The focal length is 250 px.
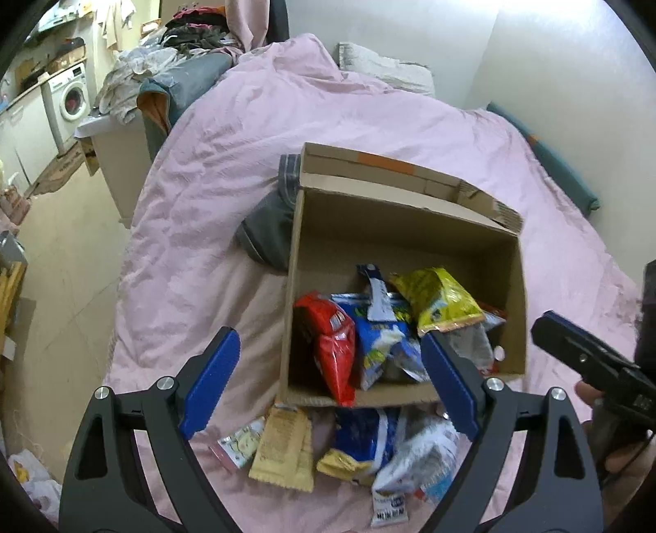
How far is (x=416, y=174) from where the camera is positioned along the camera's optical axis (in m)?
0.398

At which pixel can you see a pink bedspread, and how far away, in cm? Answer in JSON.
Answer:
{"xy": [197, 197], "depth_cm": 34.9}

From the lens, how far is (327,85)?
2.465ft

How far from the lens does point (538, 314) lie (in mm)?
363

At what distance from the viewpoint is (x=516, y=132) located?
0.844 meters

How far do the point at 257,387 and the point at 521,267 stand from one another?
345 mm

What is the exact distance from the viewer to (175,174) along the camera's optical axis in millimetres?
318

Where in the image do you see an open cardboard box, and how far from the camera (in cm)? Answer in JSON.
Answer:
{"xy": [410, 242], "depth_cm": 31.7}

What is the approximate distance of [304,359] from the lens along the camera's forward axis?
24.1cm

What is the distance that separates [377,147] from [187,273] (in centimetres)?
51.9

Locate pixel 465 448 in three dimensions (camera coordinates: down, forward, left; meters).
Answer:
(0.237, 0.223, -0.175)

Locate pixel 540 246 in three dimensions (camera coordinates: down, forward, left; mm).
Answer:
(-47, 503, -565)

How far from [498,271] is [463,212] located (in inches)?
4.02

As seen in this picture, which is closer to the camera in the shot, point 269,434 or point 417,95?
point 269,434

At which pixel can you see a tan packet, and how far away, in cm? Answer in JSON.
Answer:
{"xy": [283, 447], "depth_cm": 18.5}

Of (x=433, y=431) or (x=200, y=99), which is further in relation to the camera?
(x=200, y=99)

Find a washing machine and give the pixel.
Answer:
(70,99)

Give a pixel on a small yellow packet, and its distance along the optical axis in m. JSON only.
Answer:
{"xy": [340, 465], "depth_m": 0.176}

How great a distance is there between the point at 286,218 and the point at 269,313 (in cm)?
12.5

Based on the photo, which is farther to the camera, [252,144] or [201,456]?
[252,144]

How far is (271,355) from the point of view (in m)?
0.265

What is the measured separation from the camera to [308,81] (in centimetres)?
71.7

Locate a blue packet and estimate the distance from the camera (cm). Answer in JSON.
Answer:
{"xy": [363, 439], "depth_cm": 19.9}
